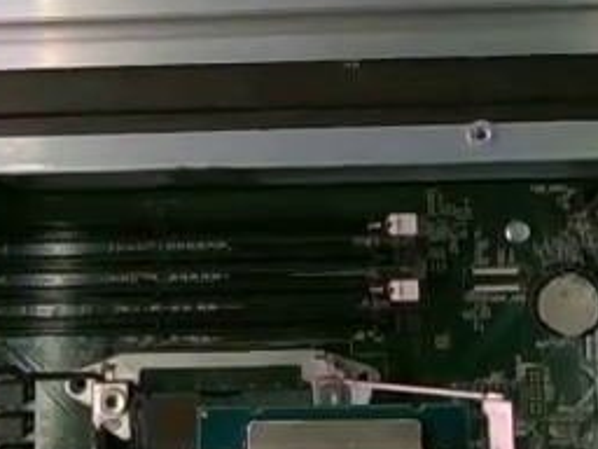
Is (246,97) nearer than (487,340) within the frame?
Yes

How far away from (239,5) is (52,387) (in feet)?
0.47

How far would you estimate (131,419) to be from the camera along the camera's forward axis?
308 millimetres

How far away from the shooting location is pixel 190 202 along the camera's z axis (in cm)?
31.3

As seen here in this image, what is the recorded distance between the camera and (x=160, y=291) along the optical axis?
1.016 ft

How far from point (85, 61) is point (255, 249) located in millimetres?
90

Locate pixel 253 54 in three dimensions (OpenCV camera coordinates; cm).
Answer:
(-1.6, -5.9, 31.9)

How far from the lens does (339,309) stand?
0.31 meters

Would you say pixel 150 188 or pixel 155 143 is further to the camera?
pixel 150 188

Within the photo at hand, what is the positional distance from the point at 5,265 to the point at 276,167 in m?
0.18

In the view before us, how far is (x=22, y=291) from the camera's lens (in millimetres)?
309

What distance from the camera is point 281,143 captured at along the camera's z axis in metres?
0.16

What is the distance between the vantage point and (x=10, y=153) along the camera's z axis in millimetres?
163

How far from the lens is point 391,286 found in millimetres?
297

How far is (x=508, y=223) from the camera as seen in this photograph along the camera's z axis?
314mm

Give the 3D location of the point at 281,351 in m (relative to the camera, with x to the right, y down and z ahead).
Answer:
(-0.006, 0.042, 0.310)

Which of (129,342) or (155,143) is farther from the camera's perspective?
(129,342)

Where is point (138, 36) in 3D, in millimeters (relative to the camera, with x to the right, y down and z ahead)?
(-57, -66, 321)

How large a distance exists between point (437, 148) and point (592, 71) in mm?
30

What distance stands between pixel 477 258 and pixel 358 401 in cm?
6.2

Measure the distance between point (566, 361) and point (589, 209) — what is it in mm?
51
